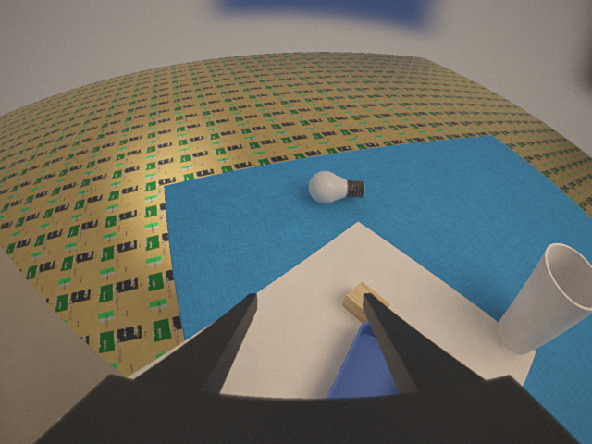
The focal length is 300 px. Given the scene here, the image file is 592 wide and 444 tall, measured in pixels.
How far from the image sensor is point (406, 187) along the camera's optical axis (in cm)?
47.7

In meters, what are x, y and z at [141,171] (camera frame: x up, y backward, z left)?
(0.313, -1.711, 0.962)

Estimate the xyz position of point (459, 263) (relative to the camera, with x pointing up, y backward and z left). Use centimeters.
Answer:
(-5.4, -36.1, -21.5)

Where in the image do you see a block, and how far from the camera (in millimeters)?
[356, 301], 292 millimeters

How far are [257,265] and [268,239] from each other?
1.70 inches

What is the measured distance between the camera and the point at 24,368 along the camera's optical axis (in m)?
0.346

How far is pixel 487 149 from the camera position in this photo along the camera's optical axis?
622 millimetres

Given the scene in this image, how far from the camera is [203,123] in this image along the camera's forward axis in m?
2.206

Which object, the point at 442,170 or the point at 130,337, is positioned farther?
the point at 130,337

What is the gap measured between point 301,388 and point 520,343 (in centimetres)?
23.7

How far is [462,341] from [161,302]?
1078mm

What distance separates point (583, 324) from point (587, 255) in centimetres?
18.1

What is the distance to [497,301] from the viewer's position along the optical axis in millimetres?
316

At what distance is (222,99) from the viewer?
259.5 cm

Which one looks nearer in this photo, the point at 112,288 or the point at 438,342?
the point at 438,342

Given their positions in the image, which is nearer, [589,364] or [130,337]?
[589,364]

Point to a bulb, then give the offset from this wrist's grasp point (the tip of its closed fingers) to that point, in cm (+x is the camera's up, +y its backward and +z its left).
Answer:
(334, 188), offset (9.0, -23.4, -4.3)

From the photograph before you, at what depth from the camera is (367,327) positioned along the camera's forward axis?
0.276 metres

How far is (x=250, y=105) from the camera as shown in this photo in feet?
8.137

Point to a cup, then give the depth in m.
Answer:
[548,302], 0.205 m
